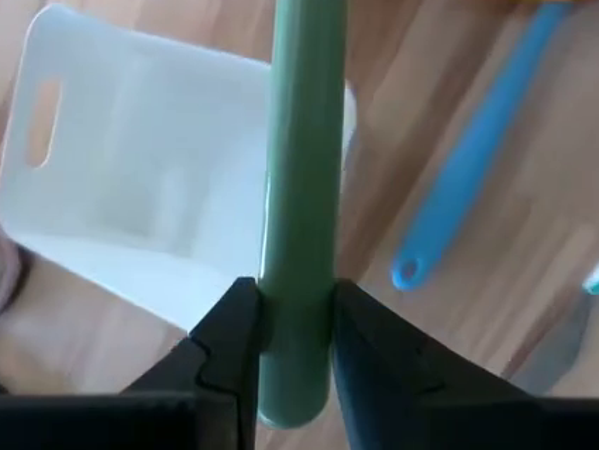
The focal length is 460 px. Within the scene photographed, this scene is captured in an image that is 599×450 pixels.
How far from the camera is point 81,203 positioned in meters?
0.301

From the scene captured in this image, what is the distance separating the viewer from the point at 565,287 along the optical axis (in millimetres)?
251

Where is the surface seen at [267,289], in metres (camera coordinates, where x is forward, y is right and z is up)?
(0.098, -0.007, -0.014)

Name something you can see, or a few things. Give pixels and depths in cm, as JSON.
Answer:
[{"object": "sage-green handle", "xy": [303, 181], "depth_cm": 9.6}]

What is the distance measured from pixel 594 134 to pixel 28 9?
1.295ft

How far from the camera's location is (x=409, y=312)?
275 mm

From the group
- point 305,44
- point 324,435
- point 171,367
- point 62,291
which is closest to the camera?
point 171,367

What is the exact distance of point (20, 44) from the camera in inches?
13.58

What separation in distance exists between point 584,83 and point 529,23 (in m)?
0.040

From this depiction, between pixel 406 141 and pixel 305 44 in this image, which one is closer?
pixel 305 44

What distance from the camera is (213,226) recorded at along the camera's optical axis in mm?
306

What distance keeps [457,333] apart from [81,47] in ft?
0.906

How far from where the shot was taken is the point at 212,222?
306 millimetres

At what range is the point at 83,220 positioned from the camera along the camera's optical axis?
0.299m

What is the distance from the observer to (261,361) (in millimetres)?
97

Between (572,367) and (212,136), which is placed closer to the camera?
(572,367)

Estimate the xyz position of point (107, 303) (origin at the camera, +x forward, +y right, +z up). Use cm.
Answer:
(33.7, -14.8, -6.1)

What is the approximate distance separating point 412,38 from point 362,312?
0.218 meters
